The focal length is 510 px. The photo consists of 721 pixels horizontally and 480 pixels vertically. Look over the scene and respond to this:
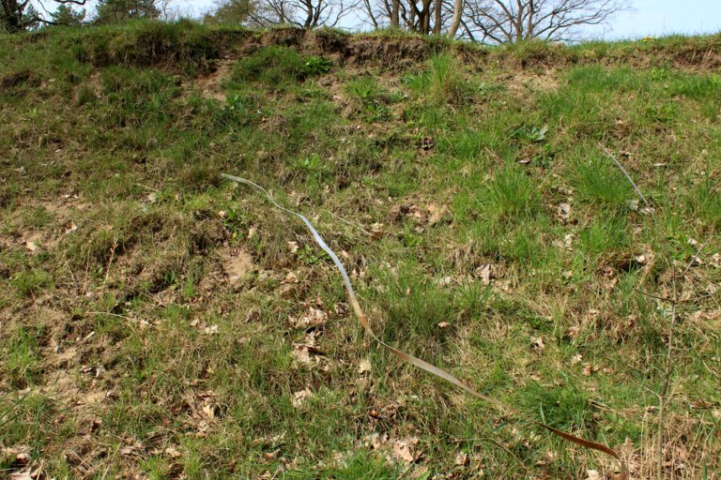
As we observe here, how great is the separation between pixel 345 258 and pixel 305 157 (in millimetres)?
1742

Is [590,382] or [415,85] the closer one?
[590,382]

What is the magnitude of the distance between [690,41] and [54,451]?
8.30 m

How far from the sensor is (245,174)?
5535 mm

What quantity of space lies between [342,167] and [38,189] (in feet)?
10.7

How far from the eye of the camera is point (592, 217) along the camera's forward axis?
471 centimetres

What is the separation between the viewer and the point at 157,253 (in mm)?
4473

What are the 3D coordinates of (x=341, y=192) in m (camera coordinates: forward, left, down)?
(5.37, 0.21, -0.50)

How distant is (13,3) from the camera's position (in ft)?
41.0

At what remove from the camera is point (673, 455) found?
260 centimetres

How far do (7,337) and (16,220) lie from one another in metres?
1.63

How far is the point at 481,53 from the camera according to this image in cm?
741

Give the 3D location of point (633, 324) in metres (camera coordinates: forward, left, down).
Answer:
(3.68, -1.91, 0.60)

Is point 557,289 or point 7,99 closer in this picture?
point 557,289

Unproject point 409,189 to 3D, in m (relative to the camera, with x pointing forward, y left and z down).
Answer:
(5.37, -0.51, -0.53)

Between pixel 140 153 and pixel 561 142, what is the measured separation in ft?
15.6

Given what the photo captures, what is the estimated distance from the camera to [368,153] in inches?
229

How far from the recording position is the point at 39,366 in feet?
11.5

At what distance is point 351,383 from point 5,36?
26.0ft

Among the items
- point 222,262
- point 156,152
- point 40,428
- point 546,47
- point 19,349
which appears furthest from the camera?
point 546,47

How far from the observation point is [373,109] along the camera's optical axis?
21.1ft

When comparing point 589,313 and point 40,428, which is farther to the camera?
point 589,313

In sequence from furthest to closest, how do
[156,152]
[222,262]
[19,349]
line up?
1. [156,152]
2. [222,262]
3. [19,349]
